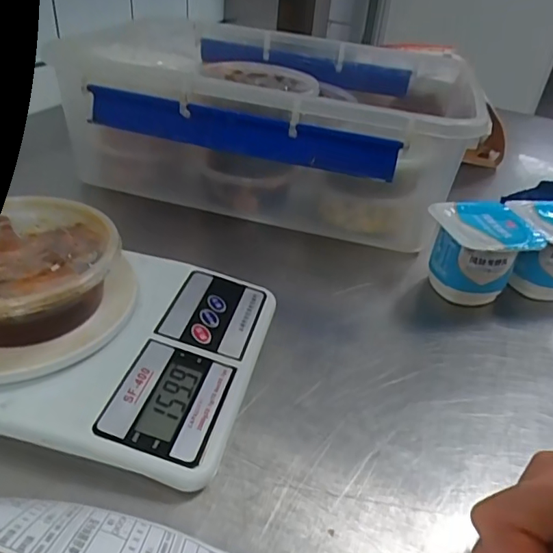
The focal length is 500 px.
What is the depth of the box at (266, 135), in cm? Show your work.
Endpoints: (48, 64), (490, 118)
Actual size ~ 46.8 cm
Size in the image = sqrt((490 - 48)**2 + (118 - 64)**2) = 445 px
Distance from the camera = focal length * actual size / size in the image = 500 * 46.8 / 445 = 52.6 cm
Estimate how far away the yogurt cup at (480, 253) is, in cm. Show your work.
Endpoints: (432, 246), (546, 246)
Actual size ~ 8.9 cm
Size in the image = 546 - 432 = 114 px
Distance from the camera = focal length * actual size / size in the image = 500 * 8.9 / 114 = 39.0 cm
